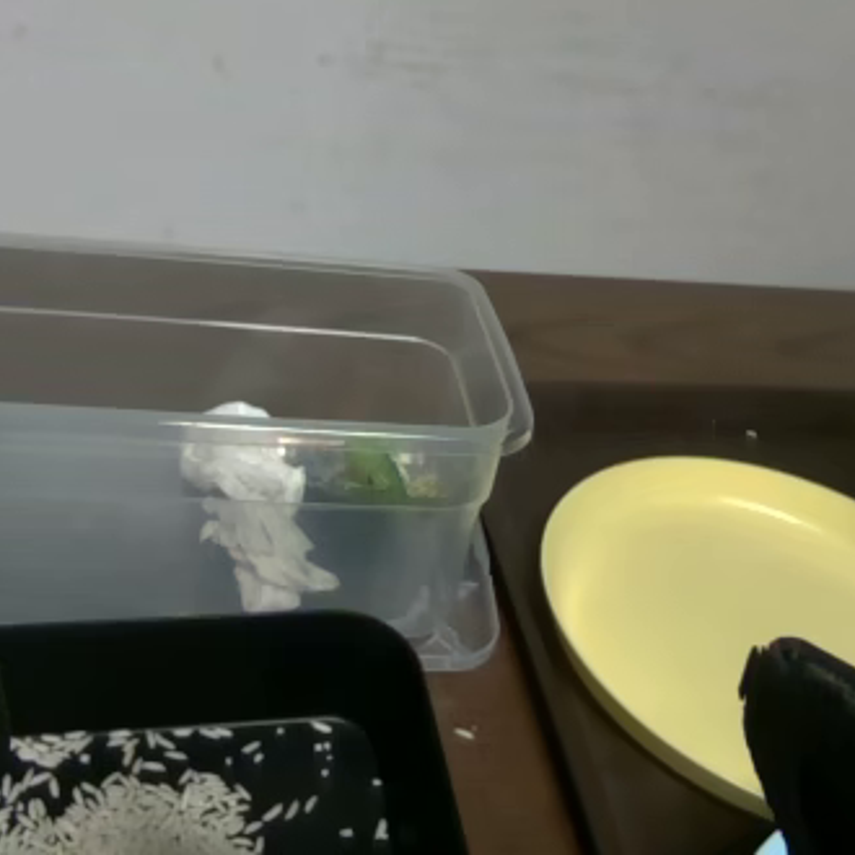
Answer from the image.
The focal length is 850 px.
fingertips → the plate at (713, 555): 12.3 inches
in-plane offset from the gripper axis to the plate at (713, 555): 5.9 inches right, 6.1 inches down
